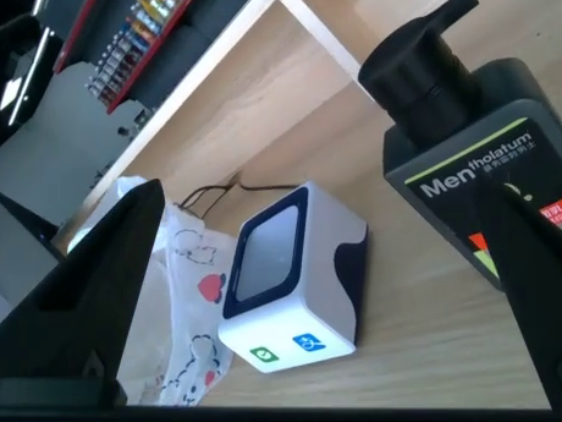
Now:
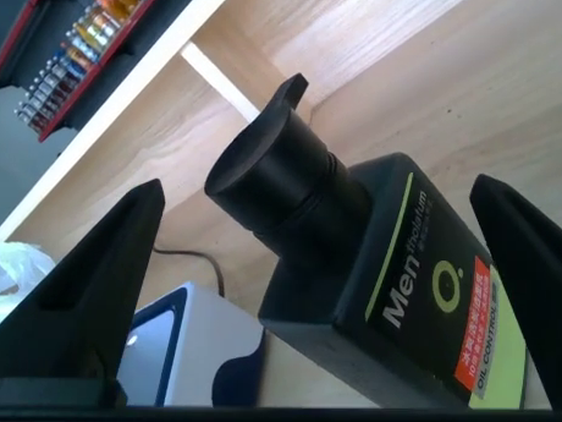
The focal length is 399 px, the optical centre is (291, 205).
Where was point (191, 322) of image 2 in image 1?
[314, 211]
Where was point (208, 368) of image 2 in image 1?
[330, 246]
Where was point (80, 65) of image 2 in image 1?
[143, 38]
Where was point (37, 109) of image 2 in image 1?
[105, 83]
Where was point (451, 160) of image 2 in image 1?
[539, 76]
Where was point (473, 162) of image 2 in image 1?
[561, 73]
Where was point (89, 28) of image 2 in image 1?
[152, 1]
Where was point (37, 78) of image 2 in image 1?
[105, 53]
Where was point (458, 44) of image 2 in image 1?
out of view
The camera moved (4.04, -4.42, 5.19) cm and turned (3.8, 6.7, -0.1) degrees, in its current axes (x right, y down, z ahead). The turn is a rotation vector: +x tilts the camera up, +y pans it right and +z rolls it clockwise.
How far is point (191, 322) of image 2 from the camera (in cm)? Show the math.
Same point in image 1: (314, 211)
Lens distortion: small
Without the rotation = (314, 211) rotated by (-3.8, -6.7, 0.1) degrees = (267, 238)
Parallax in y = 238 - 322 = -84 px
Pixels from centre = 238 - 205 = 33 px
Depth = (focal length · move down - pixels from centre · move ahead) / parallax = (399 · (-4.42) - 33 · 5.19) / (-84) = (-1763.58 - 171.27) / (-84) = -1934.85 / (-84) = 23.0 cm
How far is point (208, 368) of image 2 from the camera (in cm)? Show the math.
Same point in image 1: (330, 246)
Lens distortion: small
Without the rotation = (330, 246) rotated by (-3.8, -6.7, 0.1) degrees = (283, 273)
Parallax in y = 273 - 368 = -95 px
Pixels from centre = 273 - 205 = 68 px
Depth = (focal length · move down - pixels from centre · move ahead) / parallax = (399 · (-4.42) - 68 · 5.19) / (-95) = (-1763.58 - 352.92) / (-95) = -2116.5 / (-95) = 22.3 cm
